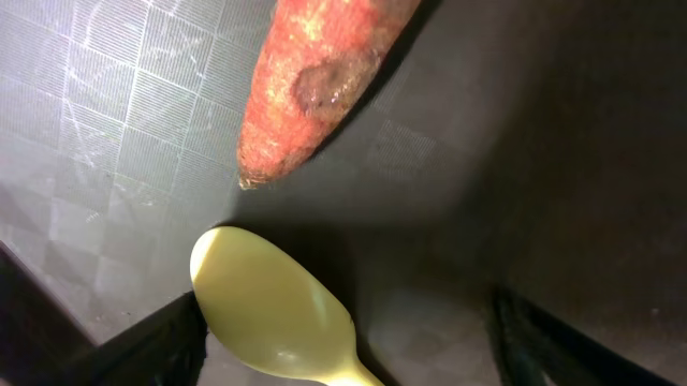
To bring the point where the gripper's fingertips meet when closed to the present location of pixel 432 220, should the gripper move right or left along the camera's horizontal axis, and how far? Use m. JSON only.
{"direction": "right", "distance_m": 0.022}

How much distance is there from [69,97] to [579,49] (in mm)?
102

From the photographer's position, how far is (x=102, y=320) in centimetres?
9.7

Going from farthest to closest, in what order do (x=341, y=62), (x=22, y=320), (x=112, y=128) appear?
(x=22, y=320) > (x=112, y=128) > (x=341, y=62)

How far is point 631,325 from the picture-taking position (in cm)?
10.0

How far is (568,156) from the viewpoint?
0.077 m

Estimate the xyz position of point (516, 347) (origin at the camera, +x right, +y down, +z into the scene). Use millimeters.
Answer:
(37, 33, 73)

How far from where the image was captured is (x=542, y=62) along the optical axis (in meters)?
0.068

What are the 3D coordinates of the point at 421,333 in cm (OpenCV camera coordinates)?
(2.3, 4.1, 10.1)

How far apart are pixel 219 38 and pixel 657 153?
9.6 centimetres

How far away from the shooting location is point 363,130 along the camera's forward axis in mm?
74

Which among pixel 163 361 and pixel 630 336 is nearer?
pixel 163 361

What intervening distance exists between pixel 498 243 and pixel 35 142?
0.108 metres

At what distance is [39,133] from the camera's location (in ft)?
0.240

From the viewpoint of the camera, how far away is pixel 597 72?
0.226 feet

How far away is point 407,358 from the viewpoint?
105 millimetres

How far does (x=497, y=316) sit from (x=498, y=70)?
5.8cm

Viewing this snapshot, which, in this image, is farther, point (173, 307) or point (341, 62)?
point (173, 307)

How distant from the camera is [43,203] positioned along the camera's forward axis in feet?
0.264

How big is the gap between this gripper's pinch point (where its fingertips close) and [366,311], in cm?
0.8

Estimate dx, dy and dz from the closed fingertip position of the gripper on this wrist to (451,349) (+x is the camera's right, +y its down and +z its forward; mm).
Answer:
(33, 12, 9)

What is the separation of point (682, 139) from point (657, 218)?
0.020 meters

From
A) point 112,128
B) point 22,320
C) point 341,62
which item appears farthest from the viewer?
point 22,320

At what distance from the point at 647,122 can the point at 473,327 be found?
0.066 m

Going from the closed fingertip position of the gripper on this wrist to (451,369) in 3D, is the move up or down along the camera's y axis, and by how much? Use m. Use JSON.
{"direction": "down", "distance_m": 0.021}

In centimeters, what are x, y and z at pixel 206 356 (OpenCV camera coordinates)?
(-4.0, 4.9, 10.3)
